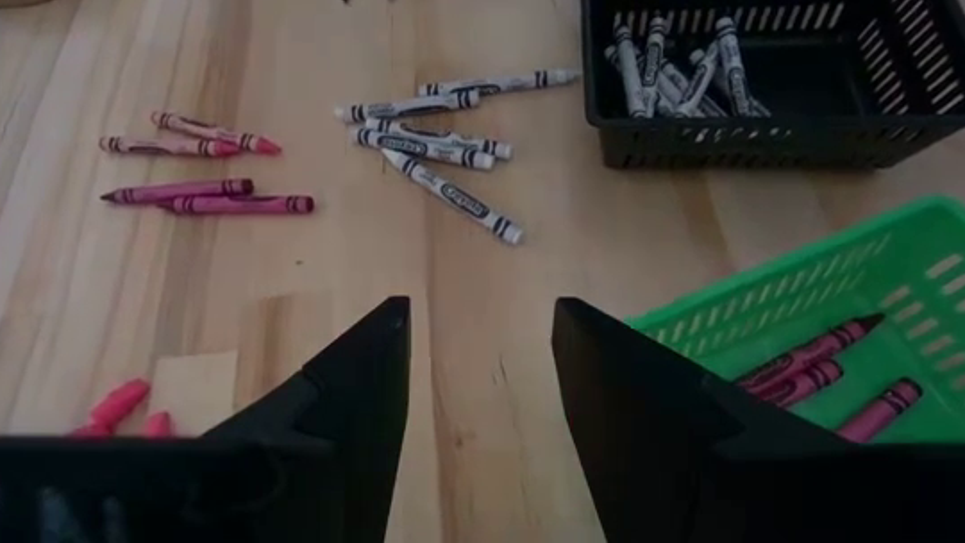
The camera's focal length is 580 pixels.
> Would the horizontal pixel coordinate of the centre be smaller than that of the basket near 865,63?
Yes
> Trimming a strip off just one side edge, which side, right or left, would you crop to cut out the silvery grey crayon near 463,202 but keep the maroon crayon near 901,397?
Left
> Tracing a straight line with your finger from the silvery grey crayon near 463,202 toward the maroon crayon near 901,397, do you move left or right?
Right
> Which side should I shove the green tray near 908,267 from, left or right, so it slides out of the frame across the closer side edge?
Left
